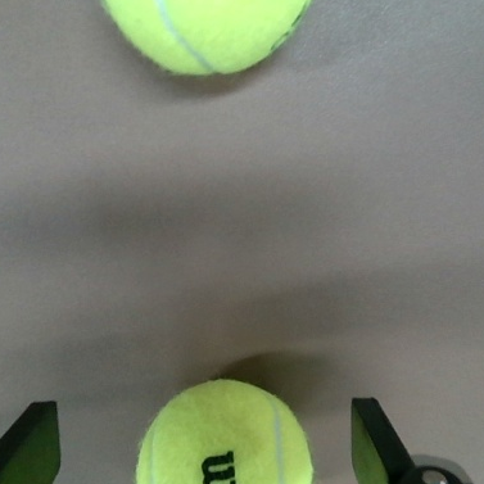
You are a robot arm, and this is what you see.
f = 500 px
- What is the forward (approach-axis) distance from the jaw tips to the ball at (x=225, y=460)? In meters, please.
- About 0.012m
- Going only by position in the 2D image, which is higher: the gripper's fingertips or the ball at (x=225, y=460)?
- The gripper's fingertips
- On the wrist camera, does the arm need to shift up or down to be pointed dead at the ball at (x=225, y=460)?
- Down
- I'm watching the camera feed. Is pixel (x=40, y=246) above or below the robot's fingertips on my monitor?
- Above
